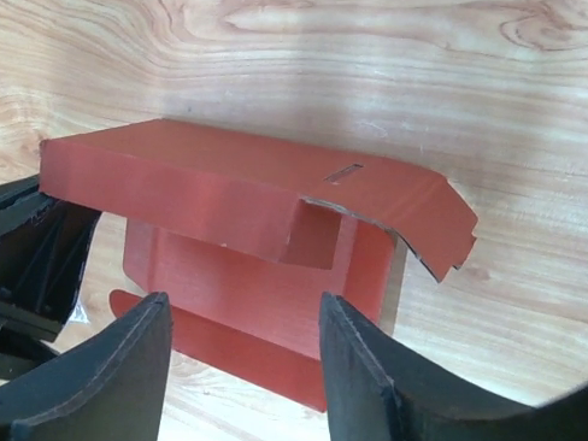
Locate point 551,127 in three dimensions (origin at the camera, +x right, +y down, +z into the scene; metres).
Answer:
(0.097, -0.035, 0.207)

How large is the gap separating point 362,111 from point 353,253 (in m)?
0.07

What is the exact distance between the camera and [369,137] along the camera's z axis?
23.7 cm

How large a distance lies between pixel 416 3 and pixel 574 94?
0.07 meters

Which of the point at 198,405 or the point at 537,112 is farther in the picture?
the point at 198,405

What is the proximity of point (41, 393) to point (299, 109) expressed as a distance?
196 mm

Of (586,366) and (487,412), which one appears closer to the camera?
(487,412)

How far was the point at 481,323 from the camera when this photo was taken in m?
0.23

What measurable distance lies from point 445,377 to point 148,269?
0.25 metres

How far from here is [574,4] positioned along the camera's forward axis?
0.20m

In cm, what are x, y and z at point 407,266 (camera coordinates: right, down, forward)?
(5.1, 2.1, 24.1)

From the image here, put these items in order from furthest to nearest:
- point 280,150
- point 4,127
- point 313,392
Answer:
point 4,127 > point 313,392 > point 280,150

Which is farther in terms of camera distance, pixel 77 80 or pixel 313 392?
pixel 77 80

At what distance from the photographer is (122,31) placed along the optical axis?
28.4cm

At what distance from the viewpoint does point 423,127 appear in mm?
227

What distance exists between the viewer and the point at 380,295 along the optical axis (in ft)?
0.81

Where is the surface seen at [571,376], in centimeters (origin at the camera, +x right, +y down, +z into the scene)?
(11.4, 6.4, 22.0)

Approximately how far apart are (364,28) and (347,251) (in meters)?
0.10

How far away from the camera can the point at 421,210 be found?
7.35 inches

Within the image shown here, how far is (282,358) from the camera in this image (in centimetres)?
27.5

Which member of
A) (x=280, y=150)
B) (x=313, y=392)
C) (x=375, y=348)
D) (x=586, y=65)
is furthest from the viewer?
(x=313, y=392)

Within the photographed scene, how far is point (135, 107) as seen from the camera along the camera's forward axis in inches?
11.42

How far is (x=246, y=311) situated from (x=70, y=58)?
7.27 inches
